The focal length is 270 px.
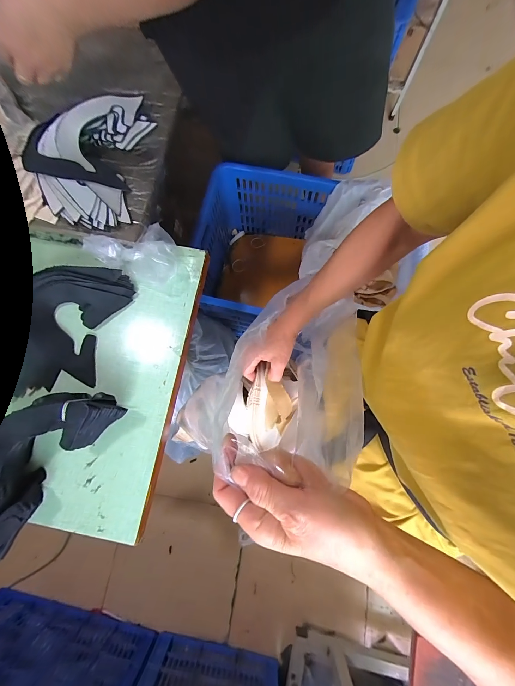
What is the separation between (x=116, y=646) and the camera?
0.93 meters

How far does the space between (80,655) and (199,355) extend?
1078mm

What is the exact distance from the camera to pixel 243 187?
0.80 metres

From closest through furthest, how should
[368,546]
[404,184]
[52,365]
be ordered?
[368,546]
[404,184]
[52,365]

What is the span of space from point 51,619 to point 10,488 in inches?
39.62

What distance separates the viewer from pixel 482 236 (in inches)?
6.74

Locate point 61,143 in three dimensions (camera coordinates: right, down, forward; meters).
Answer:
(-0.350, -0.356, 0.482)

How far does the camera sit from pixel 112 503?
43.8 cm

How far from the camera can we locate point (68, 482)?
0.45 m

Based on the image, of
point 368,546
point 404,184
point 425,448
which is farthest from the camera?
point 404,184

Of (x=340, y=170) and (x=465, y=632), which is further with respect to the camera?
(x=340, y=170)

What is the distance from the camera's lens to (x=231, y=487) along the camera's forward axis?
8.04 inches

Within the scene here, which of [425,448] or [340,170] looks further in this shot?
[340,170]

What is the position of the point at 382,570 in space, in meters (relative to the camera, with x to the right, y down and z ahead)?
(0.079, 0.144, 0.170)

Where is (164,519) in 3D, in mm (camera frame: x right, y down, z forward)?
(-374, 710, 1082)

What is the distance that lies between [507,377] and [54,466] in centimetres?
59.9

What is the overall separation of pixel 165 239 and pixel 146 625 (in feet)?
4.47

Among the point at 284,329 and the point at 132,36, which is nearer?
the point at 284,329

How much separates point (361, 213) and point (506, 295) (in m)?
0.65

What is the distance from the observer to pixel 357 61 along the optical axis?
0.71 metres

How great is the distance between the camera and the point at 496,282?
0.523 ft

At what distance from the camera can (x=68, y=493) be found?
444 millimetres

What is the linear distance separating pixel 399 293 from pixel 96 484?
2.637 ft
